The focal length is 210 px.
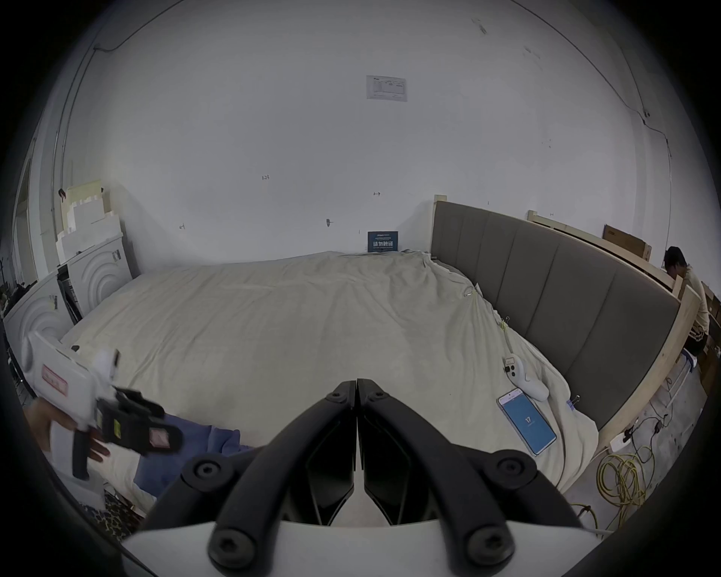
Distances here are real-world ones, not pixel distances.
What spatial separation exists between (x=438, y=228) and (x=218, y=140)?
4.377 ft

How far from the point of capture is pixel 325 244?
1201mm

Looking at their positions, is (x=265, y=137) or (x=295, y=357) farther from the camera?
(x=265, y=137)

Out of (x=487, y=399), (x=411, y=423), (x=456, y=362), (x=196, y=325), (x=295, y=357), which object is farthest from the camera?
(x=196, y=325)

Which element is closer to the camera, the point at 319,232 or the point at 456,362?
the point at 456,362

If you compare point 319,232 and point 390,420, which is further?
point 319,232

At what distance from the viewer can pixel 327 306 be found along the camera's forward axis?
0.660 m

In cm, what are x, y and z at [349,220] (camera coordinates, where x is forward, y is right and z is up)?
(115.5, -6.2, 38.6)

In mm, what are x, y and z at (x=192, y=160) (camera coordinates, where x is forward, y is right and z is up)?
(859, -1016, 774)

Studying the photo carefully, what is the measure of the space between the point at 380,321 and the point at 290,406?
0.326 metres

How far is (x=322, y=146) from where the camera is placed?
3.138 feet

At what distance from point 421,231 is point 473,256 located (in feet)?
1.810

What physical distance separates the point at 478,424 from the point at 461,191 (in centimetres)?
124.1

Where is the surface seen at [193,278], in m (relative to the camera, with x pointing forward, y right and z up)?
(0.897, -0.875, 0.054)

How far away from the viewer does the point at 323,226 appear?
45.48 inches

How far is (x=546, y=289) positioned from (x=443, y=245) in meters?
0.625

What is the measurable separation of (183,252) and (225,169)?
63.0cm

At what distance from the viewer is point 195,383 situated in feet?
1.202

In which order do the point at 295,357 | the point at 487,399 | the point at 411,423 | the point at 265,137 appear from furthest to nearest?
the point at 265,137
the point at 295,357
the point at 487,399
the point at 411,423

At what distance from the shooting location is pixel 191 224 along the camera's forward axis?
3.393 feet

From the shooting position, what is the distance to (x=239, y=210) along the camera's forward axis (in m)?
1.053

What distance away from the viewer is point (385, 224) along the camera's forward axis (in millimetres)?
1183

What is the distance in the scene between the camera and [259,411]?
338 mm
